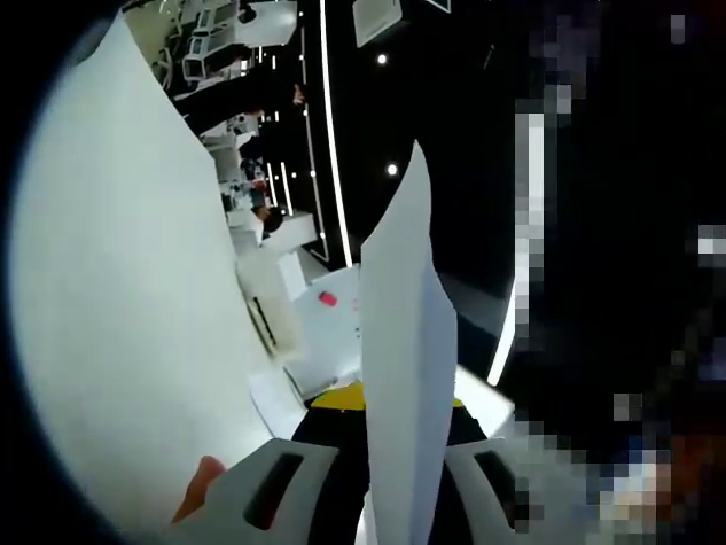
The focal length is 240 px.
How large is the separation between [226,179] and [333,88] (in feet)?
9.209

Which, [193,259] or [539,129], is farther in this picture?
[539,129]

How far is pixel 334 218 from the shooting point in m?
4.915

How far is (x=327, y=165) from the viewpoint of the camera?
14.801 feet

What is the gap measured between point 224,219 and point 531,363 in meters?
2.899

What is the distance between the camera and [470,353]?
9.151 ft

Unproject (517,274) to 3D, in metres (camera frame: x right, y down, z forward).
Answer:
(1.273, 0.017, 1.705)

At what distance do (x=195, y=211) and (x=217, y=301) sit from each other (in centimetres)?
14.1

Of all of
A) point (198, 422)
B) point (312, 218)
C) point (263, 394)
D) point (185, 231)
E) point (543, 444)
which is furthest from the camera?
point (312, 218)

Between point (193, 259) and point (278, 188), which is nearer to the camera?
point (193, 259)

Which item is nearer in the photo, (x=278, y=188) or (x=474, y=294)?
(x=474, y=294)

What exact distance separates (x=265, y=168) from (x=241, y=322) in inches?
297.00

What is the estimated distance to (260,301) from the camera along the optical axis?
80.3 cm

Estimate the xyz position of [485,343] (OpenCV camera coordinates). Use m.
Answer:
(1.477, 0.868, 2.575)

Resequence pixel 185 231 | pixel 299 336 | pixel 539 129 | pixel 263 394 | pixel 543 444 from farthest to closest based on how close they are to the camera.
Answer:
pixel 543 444, pixel 539 129, pixel 299 336, pixel 263 394, pixel 185 231

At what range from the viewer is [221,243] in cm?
55.8

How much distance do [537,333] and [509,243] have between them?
0.974 meters

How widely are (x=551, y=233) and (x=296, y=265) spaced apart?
6.740ft

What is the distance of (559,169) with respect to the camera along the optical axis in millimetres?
1373

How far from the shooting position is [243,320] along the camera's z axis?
0.510 meters

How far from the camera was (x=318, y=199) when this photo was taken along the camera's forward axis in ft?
17.225

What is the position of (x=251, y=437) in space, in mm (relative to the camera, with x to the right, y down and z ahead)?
(-107, 151, 168)

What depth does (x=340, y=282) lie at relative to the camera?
1337 millimetres
